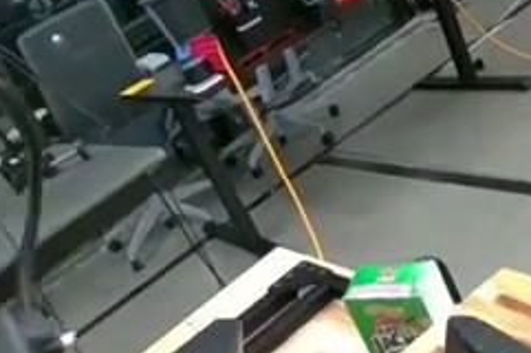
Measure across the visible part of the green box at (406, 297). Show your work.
Actual span ≈ 8.2 cm
Opposite edges: (354, 323), (443, 279)
Span in pixels = √((443 − 354)² + (323 − 279)²) = 99 px
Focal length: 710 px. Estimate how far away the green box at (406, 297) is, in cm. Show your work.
Distance from the camera = focal length × actual span / span in pixels = 710 × 8.2 / 99 = 58.8 cm
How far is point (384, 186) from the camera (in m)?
2.997
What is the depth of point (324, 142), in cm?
357.0
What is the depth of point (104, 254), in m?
3.578
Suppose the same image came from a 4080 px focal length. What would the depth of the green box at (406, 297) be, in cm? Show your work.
Distance from the camera = focal length × actual span / span in pixels = 4080 × 8.2 / 99 = 337.9 cm
